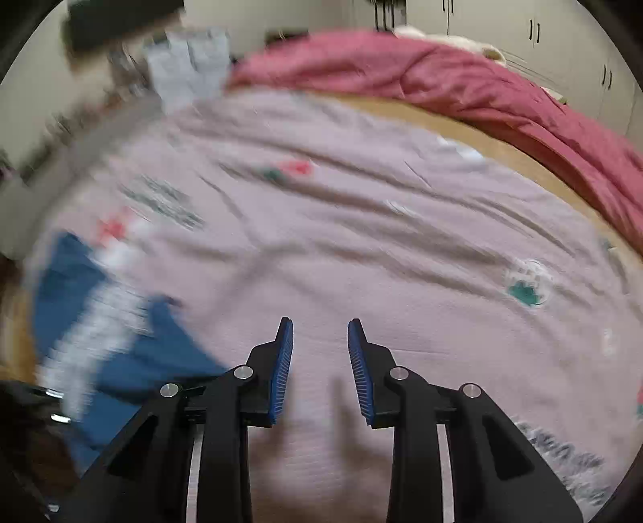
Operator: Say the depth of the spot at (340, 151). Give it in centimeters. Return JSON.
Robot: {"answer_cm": 29.6}
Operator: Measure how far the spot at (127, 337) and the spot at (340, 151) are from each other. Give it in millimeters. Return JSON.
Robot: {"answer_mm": 316}
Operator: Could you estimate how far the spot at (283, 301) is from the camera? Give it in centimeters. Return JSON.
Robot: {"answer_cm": 18.8}
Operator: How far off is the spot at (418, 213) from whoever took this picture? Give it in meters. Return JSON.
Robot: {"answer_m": 0.221}
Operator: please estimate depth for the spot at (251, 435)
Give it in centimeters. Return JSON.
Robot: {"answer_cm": 12.6}
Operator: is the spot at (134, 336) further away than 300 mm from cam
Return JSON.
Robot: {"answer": false}
